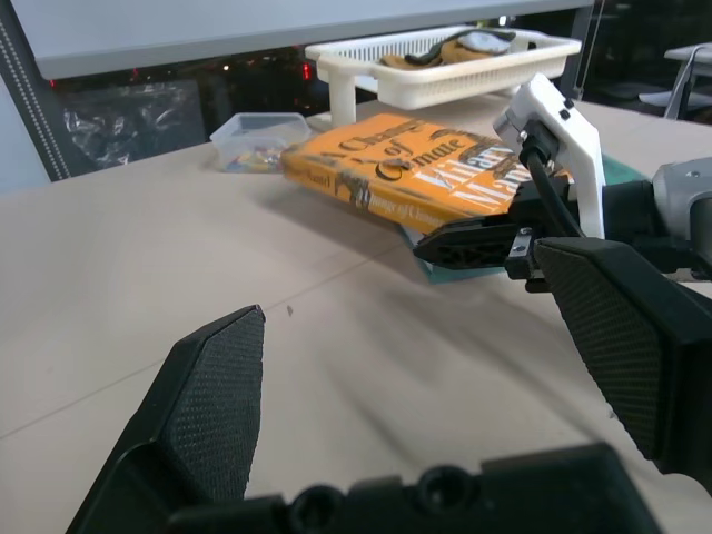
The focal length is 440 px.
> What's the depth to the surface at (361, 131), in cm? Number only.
43.7
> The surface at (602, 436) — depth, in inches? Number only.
8.5
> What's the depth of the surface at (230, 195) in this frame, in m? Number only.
0.415
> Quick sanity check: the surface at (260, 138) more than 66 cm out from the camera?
no
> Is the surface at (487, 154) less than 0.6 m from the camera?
yes
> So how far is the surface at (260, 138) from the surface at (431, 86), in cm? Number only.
22.3
